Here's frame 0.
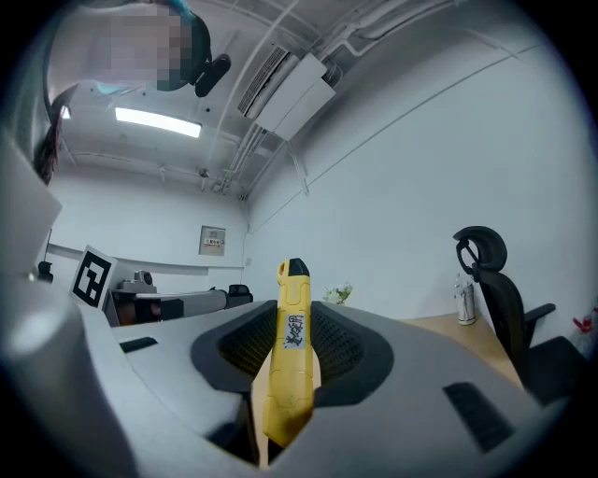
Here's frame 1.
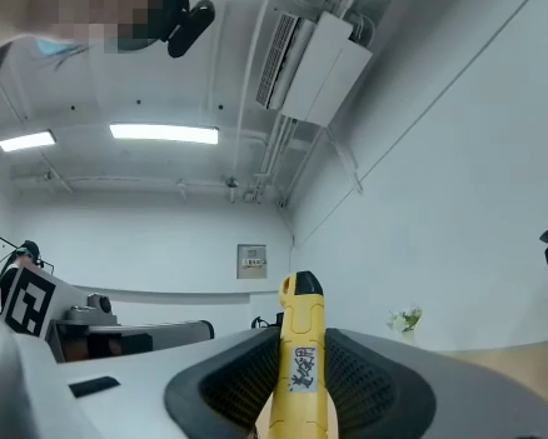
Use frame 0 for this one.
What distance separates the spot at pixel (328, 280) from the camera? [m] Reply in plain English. The z-distance from the camera to the spot at pixel (328, 280) is 1.21 meters.
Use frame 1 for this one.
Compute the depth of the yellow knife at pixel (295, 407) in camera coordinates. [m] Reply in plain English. The yellow knife at pixel (295, 407) is at a depth of 0.07 meters.
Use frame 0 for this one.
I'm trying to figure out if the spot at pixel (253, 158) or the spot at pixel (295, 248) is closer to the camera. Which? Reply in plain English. Between the spot at pixel (253, 158) and the spot at pixel (295, 248), the lens is nearest to the spot at pixel (295, 248).
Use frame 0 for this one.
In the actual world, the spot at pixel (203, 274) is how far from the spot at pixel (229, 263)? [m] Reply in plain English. The estimated distance from the spot at pixel (229, 263) to the spot at pixel (203, 274) is 0.53 meters.
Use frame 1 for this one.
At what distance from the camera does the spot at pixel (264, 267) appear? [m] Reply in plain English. The distance between the lens and the spot at pixel (264, 267) is 2.96 meters.
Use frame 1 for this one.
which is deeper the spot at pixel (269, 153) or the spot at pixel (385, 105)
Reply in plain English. As for the spot at pixel (269, 153) and the spot at pixel (385, 105), the farther away is the spot at pixel (269, 153).
